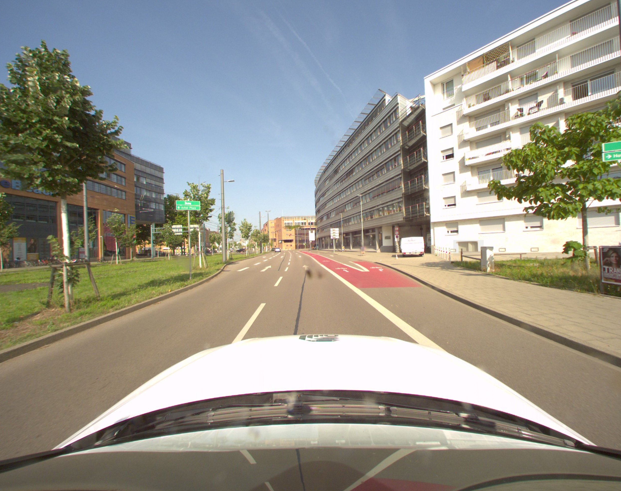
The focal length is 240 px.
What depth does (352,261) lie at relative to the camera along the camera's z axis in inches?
964

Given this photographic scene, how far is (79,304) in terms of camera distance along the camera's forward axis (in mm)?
5906

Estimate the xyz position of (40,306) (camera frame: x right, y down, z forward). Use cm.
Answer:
(-723, 162, 664)

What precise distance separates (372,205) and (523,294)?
119 ft

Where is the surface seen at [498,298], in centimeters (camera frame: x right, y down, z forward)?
(469, 131, 592)

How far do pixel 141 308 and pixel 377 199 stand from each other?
37772 millimetres

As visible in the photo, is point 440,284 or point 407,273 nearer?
point 440,284

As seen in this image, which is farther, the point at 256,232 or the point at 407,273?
the point at 256,232

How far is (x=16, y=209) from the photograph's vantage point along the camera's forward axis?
1804 cm

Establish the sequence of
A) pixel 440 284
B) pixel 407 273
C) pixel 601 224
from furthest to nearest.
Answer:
pixel 601 224, pixel 407 273, pixel 440 284

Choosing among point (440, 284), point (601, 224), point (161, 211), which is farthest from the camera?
point (161, 211)

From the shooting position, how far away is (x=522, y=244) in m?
23.2

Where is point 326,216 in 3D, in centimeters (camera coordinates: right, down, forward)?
(463, -834, 7071)

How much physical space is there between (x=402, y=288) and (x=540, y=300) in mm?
3628

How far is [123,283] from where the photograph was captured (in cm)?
1150

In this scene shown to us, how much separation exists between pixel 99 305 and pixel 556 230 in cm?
3173

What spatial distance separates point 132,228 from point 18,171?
51.7m

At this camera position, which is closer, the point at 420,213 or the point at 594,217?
the point at 594,217

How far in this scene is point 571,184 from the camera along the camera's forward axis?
8.41 metres

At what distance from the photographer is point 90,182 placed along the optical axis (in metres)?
6.42

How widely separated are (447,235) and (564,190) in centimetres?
2135

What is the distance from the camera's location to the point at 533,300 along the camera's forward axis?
555cm

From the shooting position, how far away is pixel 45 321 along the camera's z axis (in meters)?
4.91
